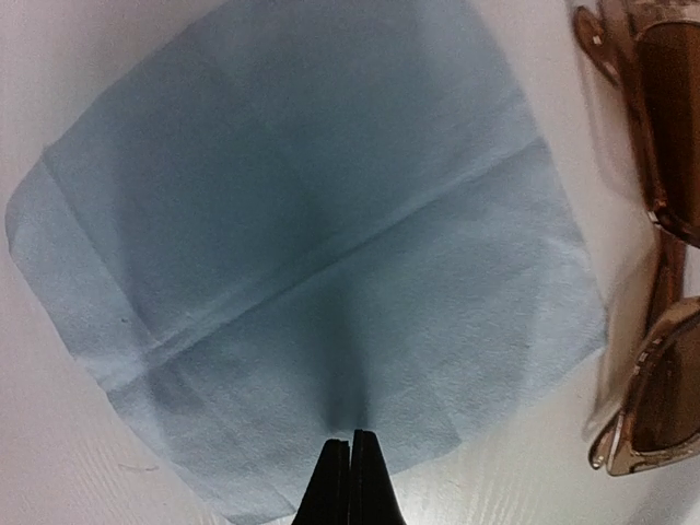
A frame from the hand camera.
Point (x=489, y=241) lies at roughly 0.088 metres from the camera.
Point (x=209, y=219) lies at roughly 0.085 metres from the camera.
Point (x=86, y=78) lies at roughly 0.075 metres from the camera.
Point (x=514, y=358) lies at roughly 0.097 metres from the camera.
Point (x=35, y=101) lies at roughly 0.076 metres from the camera.
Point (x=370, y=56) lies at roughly 0.077 metres from the camera.
